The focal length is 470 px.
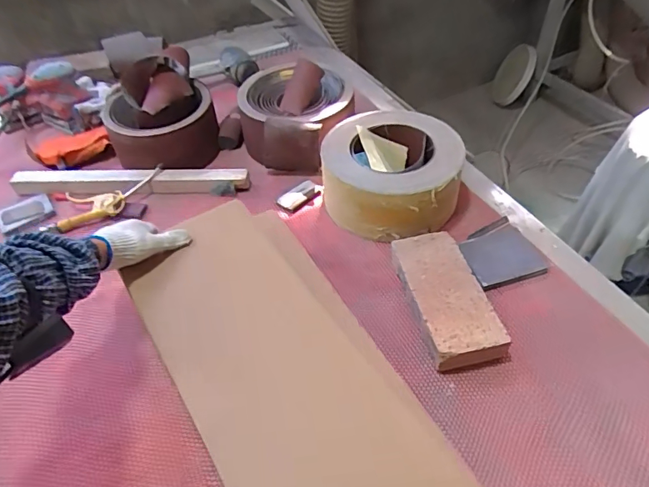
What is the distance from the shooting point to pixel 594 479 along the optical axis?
0.555 metres

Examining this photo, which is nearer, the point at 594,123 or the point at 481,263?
the point at 481,263

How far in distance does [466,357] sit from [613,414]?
20.0 centimetres

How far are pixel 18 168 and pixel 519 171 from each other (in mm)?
1902

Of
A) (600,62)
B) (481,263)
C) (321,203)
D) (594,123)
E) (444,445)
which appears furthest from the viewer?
(600,62)

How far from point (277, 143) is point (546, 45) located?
1.696 metres

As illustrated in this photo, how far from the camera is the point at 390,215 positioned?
30.41 inches

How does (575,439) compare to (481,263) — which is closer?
(575,439)

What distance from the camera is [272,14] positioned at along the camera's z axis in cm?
138.0

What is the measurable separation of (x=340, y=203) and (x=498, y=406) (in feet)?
1.325

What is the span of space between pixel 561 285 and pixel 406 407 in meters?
0.349

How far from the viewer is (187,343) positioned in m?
0.603

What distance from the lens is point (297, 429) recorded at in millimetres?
564

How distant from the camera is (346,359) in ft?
1.955

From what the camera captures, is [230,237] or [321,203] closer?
[230,237]

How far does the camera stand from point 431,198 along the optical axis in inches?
29.82

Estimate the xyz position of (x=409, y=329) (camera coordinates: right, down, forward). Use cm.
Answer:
(12.6, 12.8, 69.2)

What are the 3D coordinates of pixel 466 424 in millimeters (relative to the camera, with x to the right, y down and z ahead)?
(188, 238, 613)

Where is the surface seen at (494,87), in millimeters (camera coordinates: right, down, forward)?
(887, -815, 2429)

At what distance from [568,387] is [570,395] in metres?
0.012

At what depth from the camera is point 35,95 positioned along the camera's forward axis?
101.7 centimetres

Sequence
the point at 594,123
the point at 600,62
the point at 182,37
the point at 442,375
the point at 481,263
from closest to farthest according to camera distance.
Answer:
the point at 442,375 < the point at 481,263 < the point at 182,37 < the point at 594,123 < the point at 600,62

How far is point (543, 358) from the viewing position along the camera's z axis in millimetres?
666
